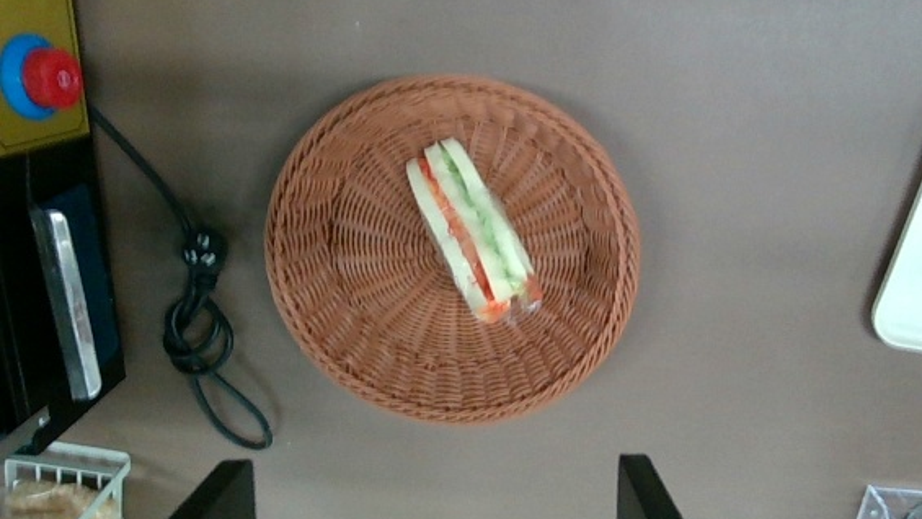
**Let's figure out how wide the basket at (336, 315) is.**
29.5 centimetres, roughly.

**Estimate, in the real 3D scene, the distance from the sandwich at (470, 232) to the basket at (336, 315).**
About 17.1 centimetres, straight-line.

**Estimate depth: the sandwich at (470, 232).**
45.3 centimetres.

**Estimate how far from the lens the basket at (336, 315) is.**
I'd say 54.7 centimetres.

